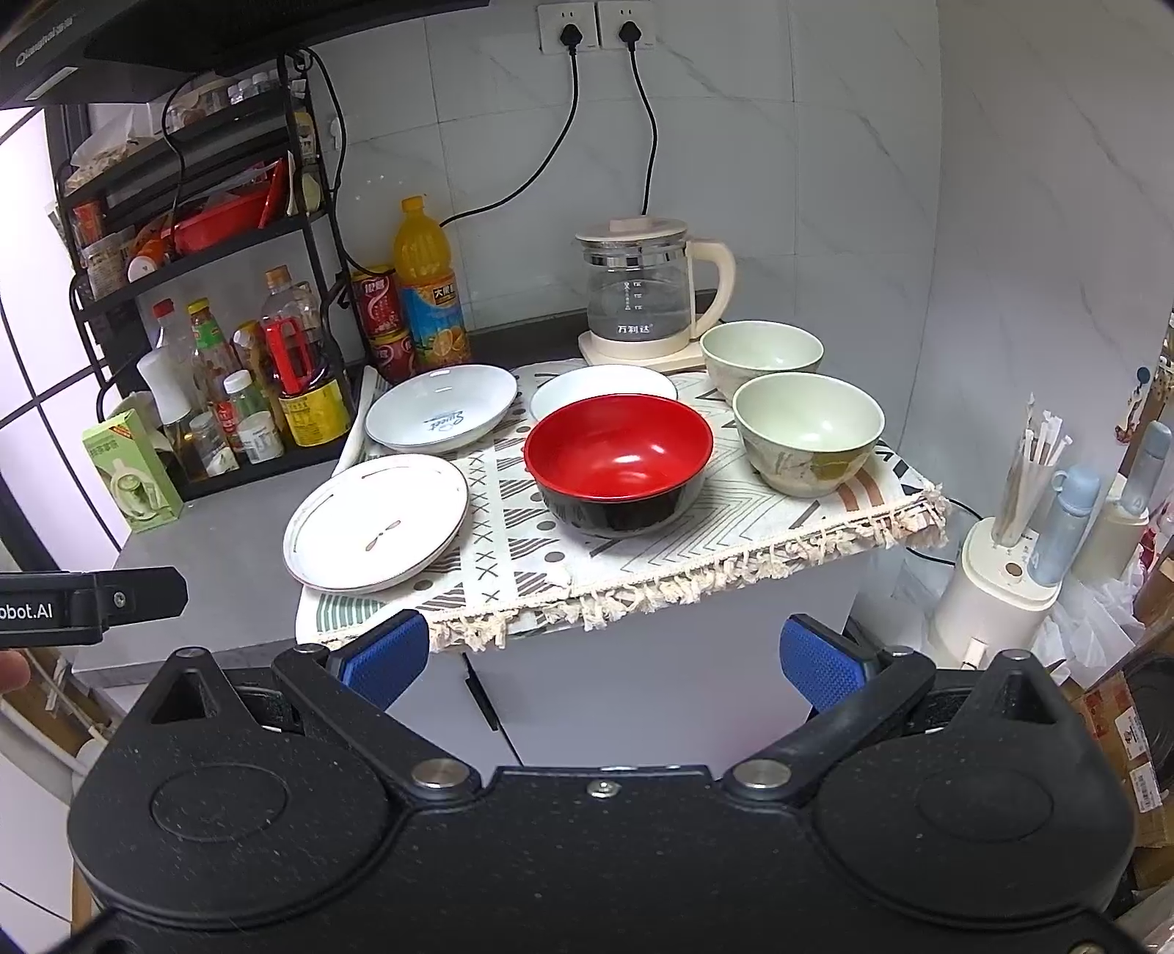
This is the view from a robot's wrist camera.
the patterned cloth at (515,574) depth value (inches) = 18
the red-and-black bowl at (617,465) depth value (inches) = 21
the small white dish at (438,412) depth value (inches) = 27
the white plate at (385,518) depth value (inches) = 21
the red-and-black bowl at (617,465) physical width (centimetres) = 16
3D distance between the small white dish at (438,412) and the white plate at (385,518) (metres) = 0.22
